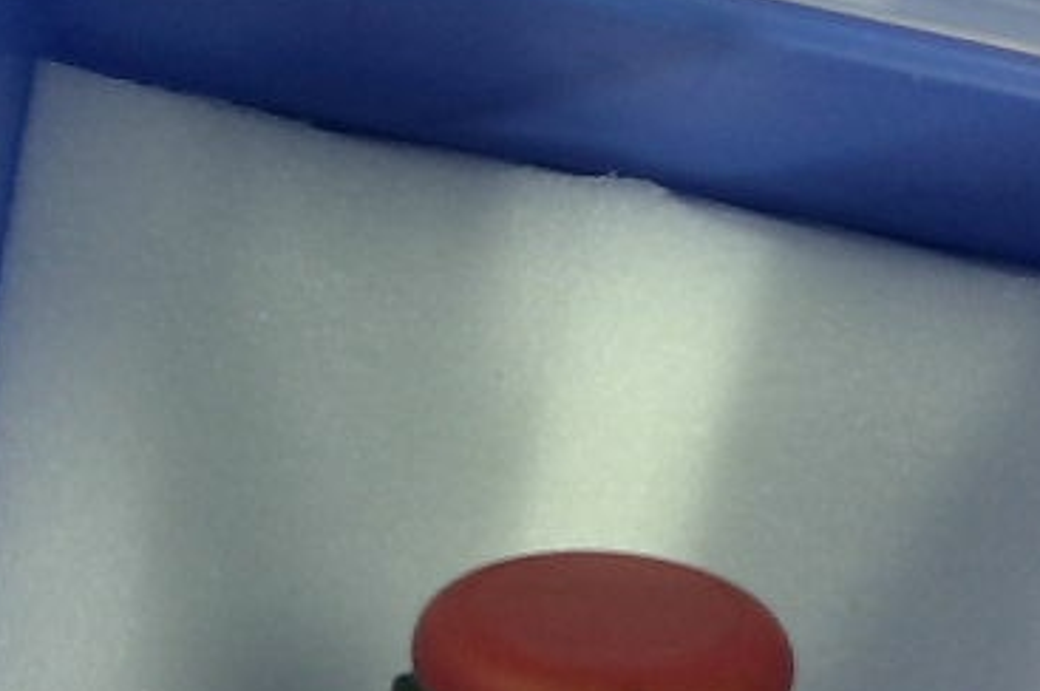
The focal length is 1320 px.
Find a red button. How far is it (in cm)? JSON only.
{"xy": [590, 661], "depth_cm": 13.2}
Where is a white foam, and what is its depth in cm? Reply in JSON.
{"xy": [307, 375], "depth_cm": 19.0}
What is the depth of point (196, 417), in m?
0.189
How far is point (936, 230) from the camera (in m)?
0.194
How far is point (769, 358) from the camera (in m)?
0.193
